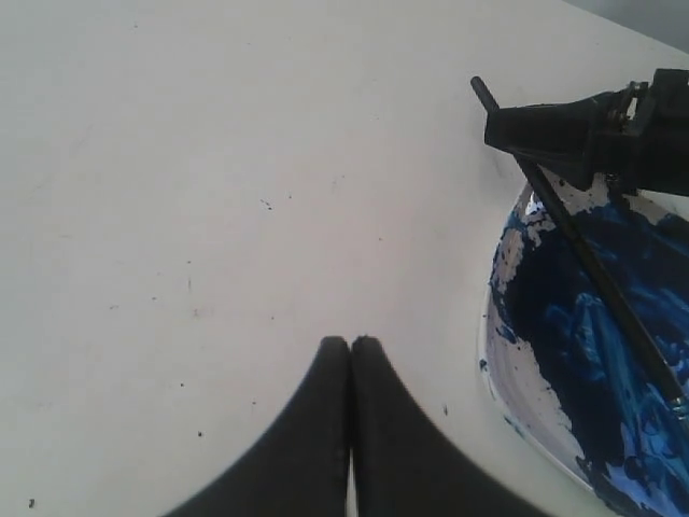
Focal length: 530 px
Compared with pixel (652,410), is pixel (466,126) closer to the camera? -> No.
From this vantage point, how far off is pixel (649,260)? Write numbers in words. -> Thirty-seven centimetres.
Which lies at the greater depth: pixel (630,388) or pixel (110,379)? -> Pixel (630,388).
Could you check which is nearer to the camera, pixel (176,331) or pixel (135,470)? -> Pixel (135,470).
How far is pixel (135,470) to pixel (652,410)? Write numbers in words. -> Twenty-six centimetres.
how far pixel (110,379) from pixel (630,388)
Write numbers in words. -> Twenty-six centimetres.
